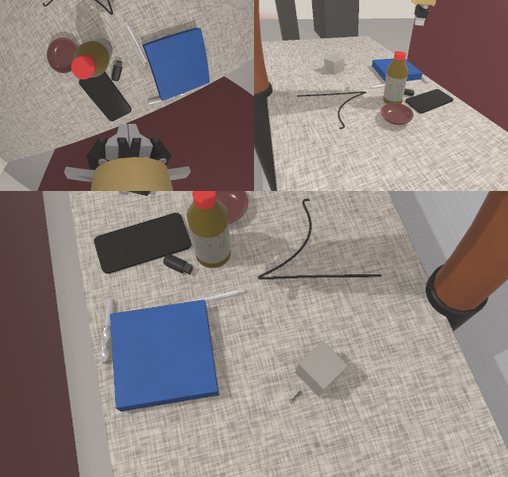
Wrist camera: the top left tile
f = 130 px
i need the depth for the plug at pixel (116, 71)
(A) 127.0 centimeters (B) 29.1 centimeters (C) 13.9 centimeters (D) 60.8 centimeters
B
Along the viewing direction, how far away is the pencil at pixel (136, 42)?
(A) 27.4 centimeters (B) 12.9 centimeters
A
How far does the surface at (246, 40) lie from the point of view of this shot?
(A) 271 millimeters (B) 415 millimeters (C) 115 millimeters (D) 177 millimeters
A
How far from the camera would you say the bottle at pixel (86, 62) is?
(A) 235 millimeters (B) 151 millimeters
B
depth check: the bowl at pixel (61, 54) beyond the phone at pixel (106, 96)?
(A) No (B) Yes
A
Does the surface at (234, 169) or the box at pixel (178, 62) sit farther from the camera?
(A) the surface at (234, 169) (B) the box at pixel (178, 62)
A
